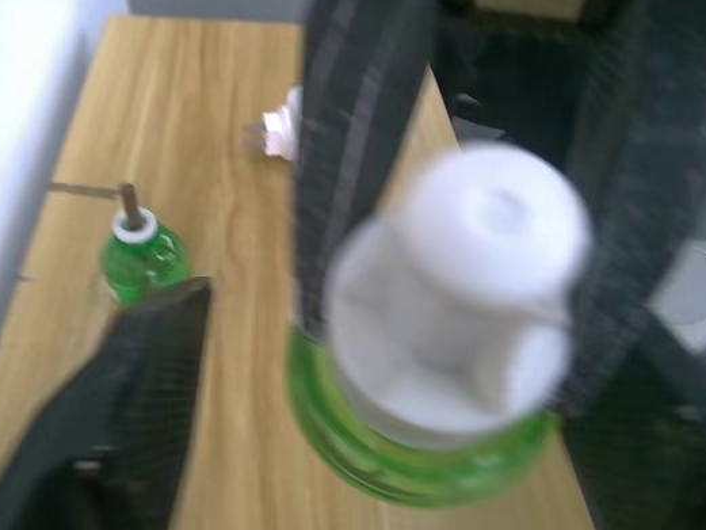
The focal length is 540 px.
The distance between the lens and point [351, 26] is 7.3 cm.
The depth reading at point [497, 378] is 6.5 cm.
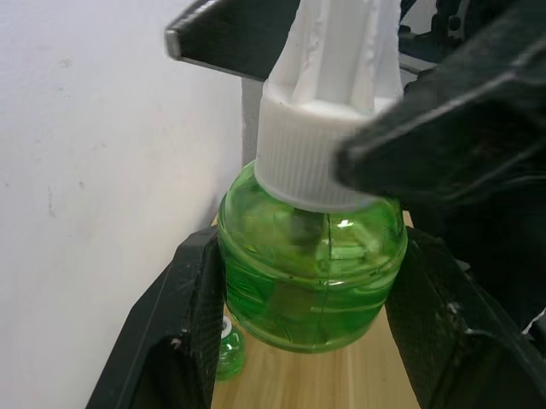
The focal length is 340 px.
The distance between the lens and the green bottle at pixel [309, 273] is 6.5 cm.
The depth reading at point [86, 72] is 22.9 cm.
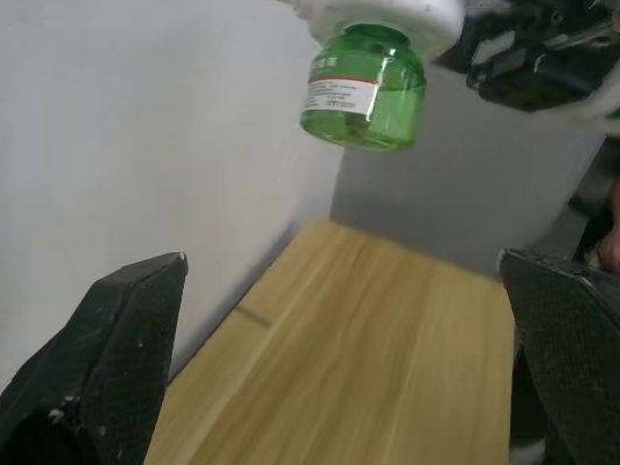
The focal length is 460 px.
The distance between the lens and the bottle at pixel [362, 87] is 13.6 cm.
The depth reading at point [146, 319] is 7.7 cm.
